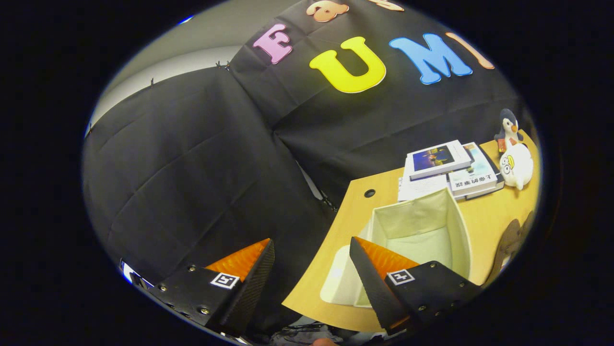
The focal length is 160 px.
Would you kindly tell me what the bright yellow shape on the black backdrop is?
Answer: It is a large letter U.
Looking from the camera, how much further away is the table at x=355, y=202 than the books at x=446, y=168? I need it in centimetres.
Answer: 34.4
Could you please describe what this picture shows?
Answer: A wide-angle view shows a gripper with black and orange jaws in front of a light wooden table holding a pale open box, books and small toys, with colourful letters on a black cloth behind.
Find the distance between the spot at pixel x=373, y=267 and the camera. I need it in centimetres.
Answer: 8.5
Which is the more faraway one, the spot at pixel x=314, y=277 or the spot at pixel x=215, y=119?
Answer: spot at pixel x=215, y=119
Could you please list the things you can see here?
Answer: I can see a wooden table with an open cream box, some books, a penguin figure and a white toy on it, a black cloth backdrop with colourful letters, and two gripper jaws.
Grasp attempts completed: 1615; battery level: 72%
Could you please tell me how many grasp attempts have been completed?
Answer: 1615 grasp attempts
